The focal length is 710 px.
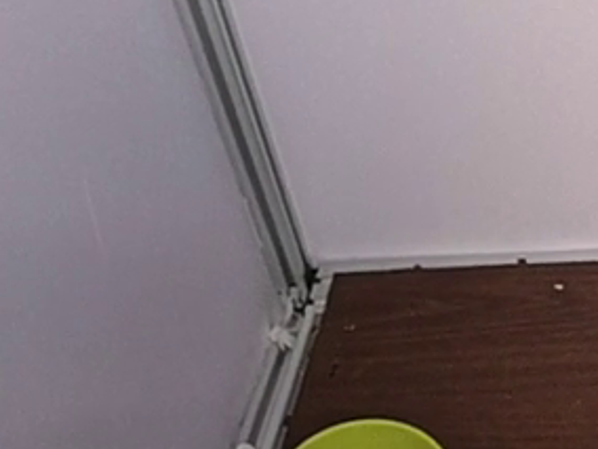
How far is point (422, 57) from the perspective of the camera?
0.550 meters

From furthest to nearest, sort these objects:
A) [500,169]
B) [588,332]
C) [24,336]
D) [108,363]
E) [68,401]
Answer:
[500,169]
[588,332]
[108,363]
[68,401]
[24,336]

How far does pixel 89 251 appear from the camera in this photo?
0.417 m

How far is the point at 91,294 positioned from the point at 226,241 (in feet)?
0.634

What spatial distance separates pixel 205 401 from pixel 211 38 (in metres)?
0.286

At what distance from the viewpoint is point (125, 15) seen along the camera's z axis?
18.46 inches

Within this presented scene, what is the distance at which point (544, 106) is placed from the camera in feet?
1.785

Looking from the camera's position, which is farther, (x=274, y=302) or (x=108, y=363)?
(x=274, y=302)

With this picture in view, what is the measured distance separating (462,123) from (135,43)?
10.60 inches

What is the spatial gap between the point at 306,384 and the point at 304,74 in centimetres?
25.4

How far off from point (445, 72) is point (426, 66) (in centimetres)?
1.6

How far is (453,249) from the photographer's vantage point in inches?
25.46

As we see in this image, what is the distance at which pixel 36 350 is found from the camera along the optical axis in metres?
0.363

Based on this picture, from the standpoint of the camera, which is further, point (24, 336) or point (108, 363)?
point (108, 363)

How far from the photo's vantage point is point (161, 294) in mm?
490

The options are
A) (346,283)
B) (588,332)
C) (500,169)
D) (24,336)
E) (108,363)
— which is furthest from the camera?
(346,283)

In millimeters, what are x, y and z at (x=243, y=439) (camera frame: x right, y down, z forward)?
(-47, 178, 569)

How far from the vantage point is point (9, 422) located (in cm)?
33.6

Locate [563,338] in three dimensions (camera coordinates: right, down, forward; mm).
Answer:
(202, 85, 510)

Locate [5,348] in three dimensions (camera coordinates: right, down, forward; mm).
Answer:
(-152, 62, 340)

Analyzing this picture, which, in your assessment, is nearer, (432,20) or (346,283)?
(432,20)

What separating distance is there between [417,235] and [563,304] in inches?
6.24

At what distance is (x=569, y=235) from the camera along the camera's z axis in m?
0.603
